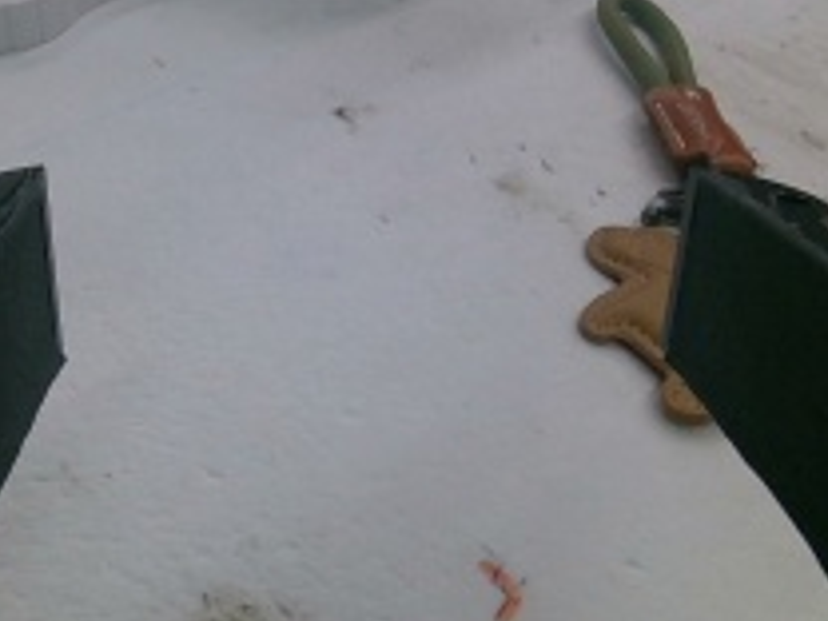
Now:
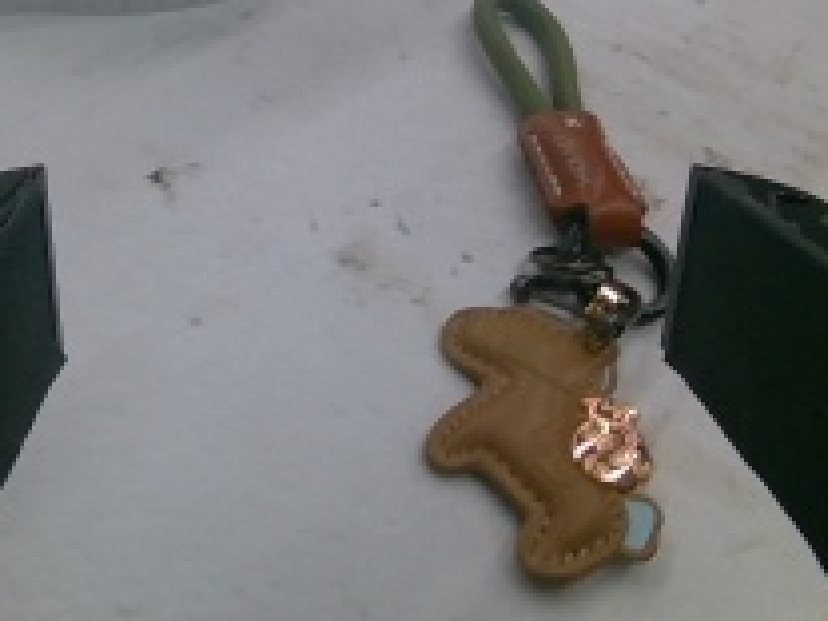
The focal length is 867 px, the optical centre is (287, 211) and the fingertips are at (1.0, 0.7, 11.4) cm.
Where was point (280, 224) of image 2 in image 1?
[445, 156]
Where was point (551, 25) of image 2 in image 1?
[665, 23]
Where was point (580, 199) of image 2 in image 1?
[702, 149]
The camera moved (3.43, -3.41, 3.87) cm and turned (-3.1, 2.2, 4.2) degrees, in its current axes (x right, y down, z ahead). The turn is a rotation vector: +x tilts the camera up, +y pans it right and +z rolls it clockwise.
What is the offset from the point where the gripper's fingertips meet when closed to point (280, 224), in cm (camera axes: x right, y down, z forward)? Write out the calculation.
In image 1: (445, 156)
Lens distortion: small
Corrected for the turn = (445, 156) rotated by (3.1, -2.2, -4.2) degrees = (405, 99)
Disparity in x = 405 - 280 = 125 px
Pixels from centre = 405 - 287 = 118 px
Depth = (focal length · move right - pixels from centre · move ahead) / disparity = (867 · 3.43 - 118 · 3.87) / 125 = (2973.81 - 456.66) / 125 = 2517.15 / 125 = 20.1 cm
Right of the camera = (x - centre x) · depth / focal length = (280 - 287) · 20.1 / 867 = -0.2 cm
Down from the camera = (y - centre y) · depth / focal length = (224 - 211) · 20.1 / 867 = 0.3 cm
From the fingertips = (right, down, depth) - fingertips = (-0.2, 0.3, 20.1) - (1.0, 0.7, 11.4) = (-1.2, -0.4, 8.7) cm
Is that point where the fingertips would close? no
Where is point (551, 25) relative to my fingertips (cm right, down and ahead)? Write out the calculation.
In image 1: (665, 23)
Lens distortion: small
Corrected for the turn = (665, 23) rotated by (3.1, -2.2, -4.2) degrees = (615, -49)
Disparity in y = -49 - 25 = -74 px
Pixels from centre = -49 - 211 = -260 px
Depth = (focal length · move down - pixels from centre · move ahead) / disparity = (867 · (-3.41) - (-260) · 3.87) / (-74) = (-2956.47 - (-1006.2)) / (-74) = -1950.27 / (-74) = 26.4 cm
Right of the camera = (x - centre x) · depth / focal length = (551 - 287) · 26.4 / 867 = 8.0 cm
Down from the camera = (y - centre y) · depth / focal length = (25 - 211) · 26.4 / 867 = -5.7 cm
From the fingertips = (right, down, depth) - fingertips = (8.0, -5.7, 26.4) - (1.0, 0.7, 11.4) = (7.0, -6.4, 15.0) cm
Is that point where the fingertips would close? no
